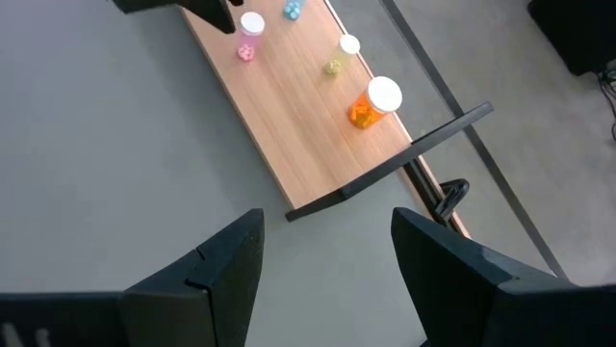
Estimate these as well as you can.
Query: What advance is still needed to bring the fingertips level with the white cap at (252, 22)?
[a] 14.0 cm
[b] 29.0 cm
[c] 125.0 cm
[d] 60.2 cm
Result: [b] 29.0 cm
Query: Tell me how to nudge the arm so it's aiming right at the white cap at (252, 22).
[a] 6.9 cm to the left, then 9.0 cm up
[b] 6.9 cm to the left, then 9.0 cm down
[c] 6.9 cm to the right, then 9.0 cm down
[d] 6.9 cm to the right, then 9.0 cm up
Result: [a] 6.9 cm to the left, then 9.0 cm up
